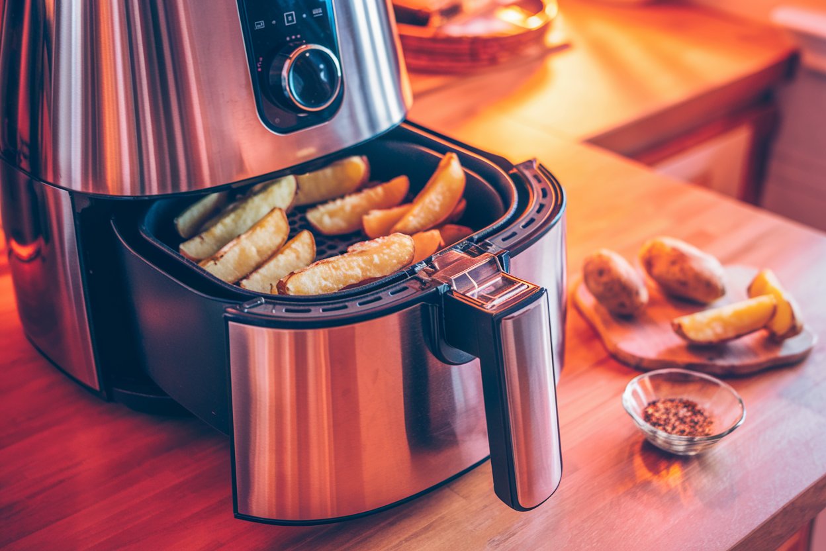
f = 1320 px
which of the whole potato located at (683, 269) and the stainless steel handle grip located at (509, 371) does the camera see from farther away

The whole potato

How far away from the viewer does the air fryer basket located at (384, 167) sit?

885 millimeters

Can you tell how far the glass bowl located at (686, 389) is from the camera?

840 millimeters

